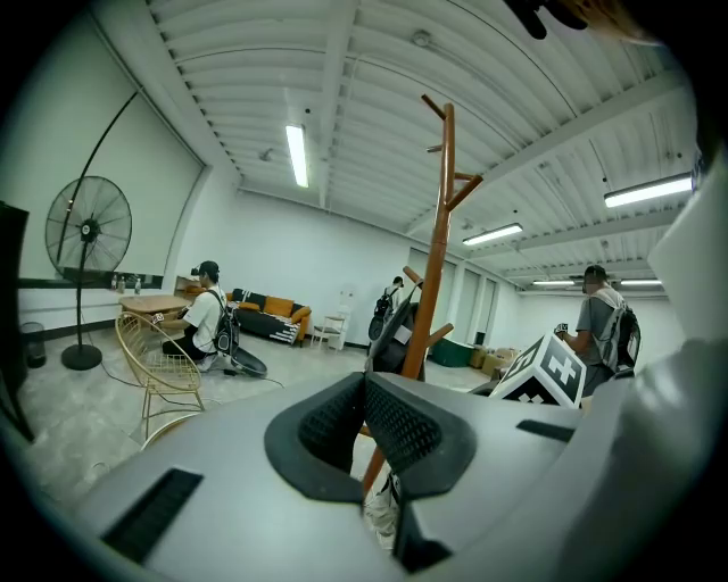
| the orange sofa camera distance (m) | 3.89 |
